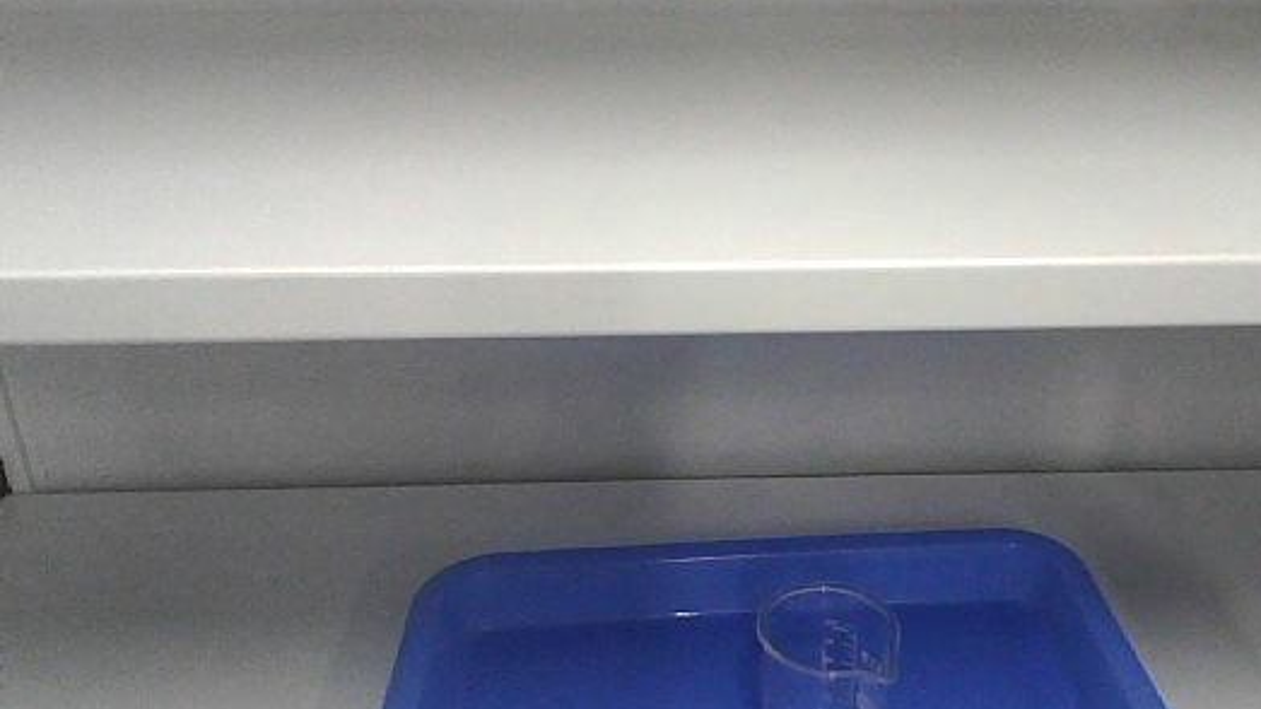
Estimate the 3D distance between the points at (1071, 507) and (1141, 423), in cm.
8.3
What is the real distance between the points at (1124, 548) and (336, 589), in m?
0.432
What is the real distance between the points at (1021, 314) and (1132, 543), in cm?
41.0
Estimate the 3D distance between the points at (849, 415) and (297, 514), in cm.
33.2
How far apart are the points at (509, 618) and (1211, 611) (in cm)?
36.1
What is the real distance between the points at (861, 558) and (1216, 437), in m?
0.281
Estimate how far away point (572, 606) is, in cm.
59.5
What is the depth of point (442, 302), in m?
0.292
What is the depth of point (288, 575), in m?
0.644
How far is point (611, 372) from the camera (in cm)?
71.0
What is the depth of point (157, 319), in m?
0.292
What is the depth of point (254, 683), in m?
0.565
